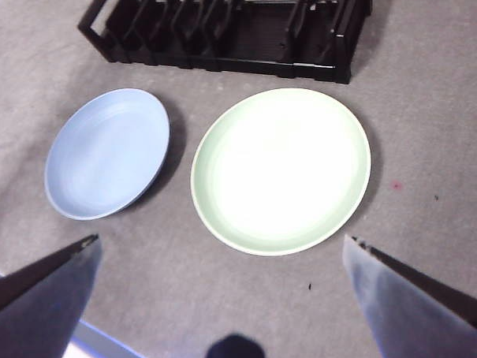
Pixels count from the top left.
In order to align with the green plate at <281, 169>, should the arm translate left or right? Format: JSON
Answer: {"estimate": "right"}
What's the remaining forward stroke to the green plate at <281, 169>? Give it in mm. Format: JSON
Answer: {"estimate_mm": 272}
